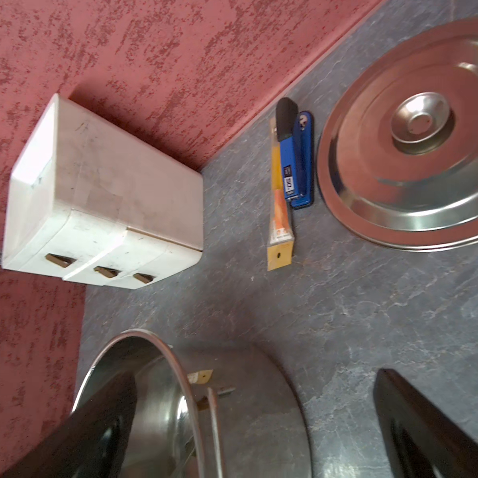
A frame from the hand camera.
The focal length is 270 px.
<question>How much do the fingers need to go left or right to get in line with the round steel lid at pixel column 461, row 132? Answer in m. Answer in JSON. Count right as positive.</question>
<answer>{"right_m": 0.21}</answer>
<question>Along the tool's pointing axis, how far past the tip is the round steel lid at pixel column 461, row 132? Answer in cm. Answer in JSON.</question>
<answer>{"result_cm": 23}</answer>
